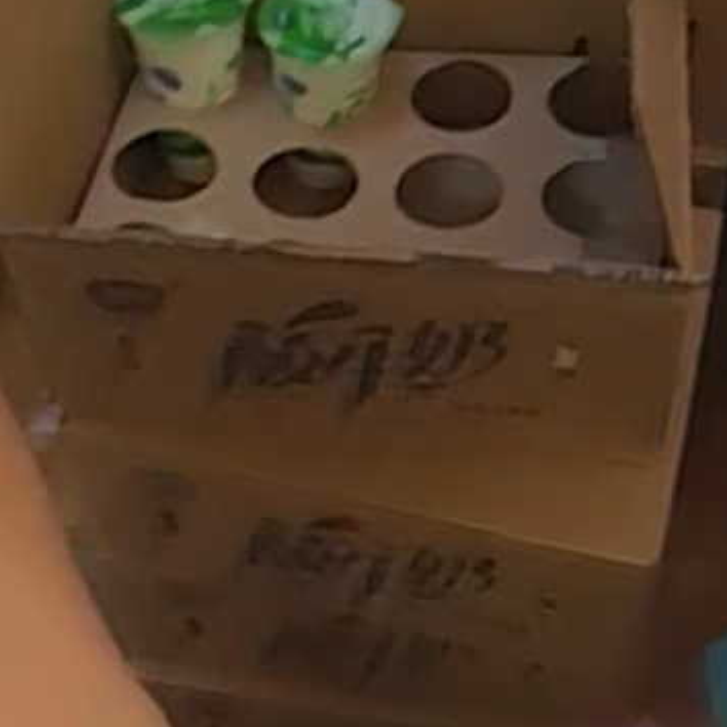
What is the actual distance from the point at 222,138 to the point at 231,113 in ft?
0.057

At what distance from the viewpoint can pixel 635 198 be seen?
0.917 m

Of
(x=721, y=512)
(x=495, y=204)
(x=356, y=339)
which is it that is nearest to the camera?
(x=356, y=339)

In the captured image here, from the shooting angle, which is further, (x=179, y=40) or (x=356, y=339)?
(x=179, y=40)

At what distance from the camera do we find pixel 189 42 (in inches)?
37.09

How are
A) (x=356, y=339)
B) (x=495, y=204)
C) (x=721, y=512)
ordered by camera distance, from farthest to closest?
1. (x=721, y=512)
2. (x=495, y=204)
3. (x=356, y=339)

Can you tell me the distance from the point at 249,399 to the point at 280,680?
0.302m

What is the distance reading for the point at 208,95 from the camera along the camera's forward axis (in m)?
0.956

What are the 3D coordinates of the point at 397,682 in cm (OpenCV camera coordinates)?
(2.5, 23.4, 110.9)

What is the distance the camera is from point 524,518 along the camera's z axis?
867 millimetres

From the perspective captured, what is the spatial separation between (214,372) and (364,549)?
0.148 m

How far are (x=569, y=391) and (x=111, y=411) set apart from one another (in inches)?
11.23

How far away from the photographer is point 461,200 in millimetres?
943

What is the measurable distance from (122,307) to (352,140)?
0.693ft

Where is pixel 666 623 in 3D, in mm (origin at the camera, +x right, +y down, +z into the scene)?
(329, 281, 1634)

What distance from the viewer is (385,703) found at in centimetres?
110.5

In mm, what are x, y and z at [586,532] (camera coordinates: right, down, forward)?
(128, 97, 860)

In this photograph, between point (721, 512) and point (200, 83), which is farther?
point (721, 512)

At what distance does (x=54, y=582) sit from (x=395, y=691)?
0.734m

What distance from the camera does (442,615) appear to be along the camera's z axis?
38.31 inches

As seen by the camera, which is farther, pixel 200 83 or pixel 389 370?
pixel 200 83

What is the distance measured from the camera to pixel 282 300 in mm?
821

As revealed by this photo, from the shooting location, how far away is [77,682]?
40.4 cm
